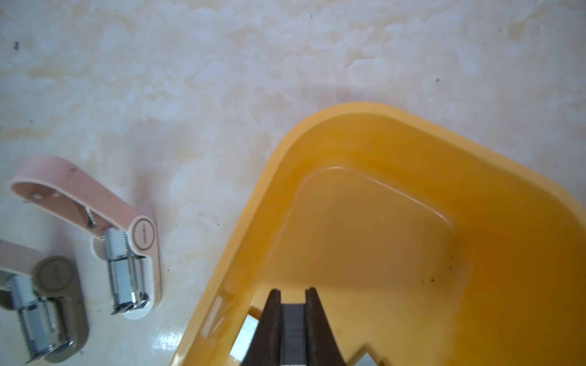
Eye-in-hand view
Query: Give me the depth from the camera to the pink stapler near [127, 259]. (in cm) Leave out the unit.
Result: 13.8
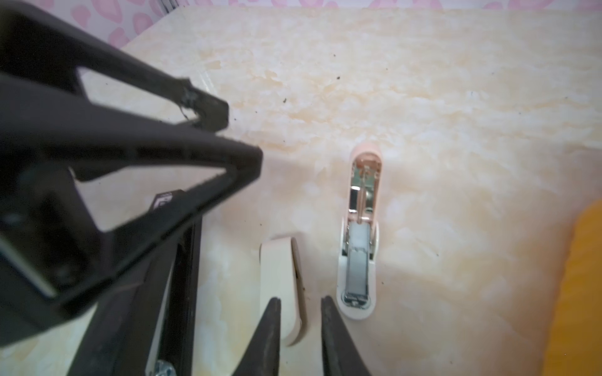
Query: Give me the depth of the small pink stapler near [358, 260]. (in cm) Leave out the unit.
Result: 15.0
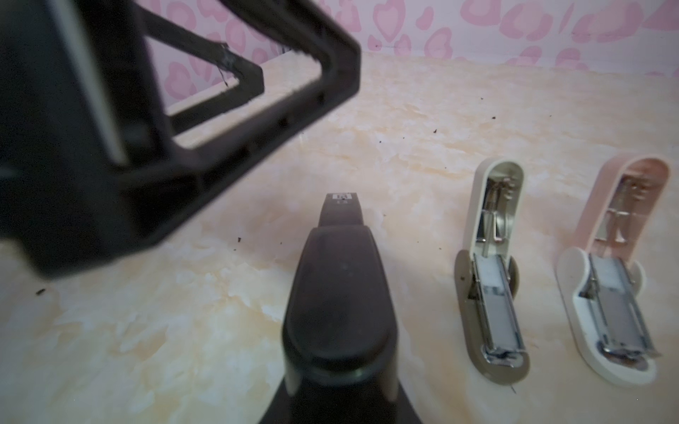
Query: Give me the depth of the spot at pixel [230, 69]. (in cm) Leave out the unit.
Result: 13.9
